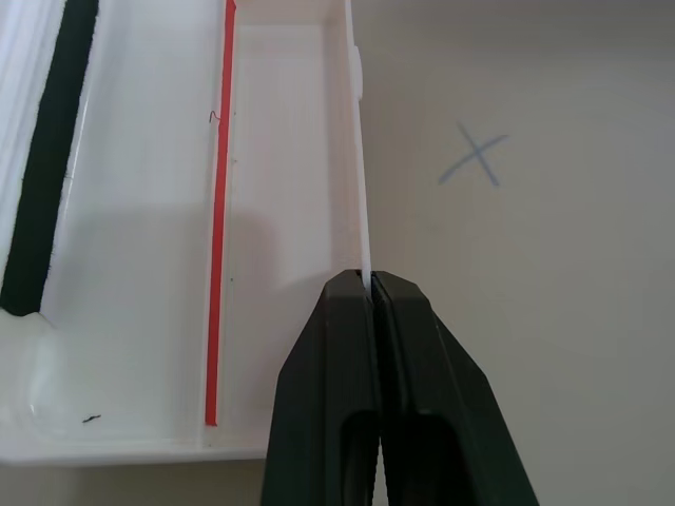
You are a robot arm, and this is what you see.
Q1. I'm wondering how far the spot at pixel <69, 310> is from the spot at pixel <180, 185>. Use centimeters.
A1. 4.6 centimetres

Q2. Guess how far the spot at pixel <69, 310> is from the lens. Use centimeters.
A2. 10.8 centimetres

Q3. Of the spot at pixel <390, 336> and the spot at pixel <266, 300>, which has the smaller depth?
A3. the spot at pixel <390, 336>

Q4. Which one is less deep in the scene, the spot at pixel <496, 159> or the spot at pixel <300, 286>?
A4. the spot at pixel <300, 286>

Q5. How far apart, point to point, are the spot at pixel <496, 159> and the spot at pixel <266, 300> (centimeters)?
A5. 9.1 centimetres

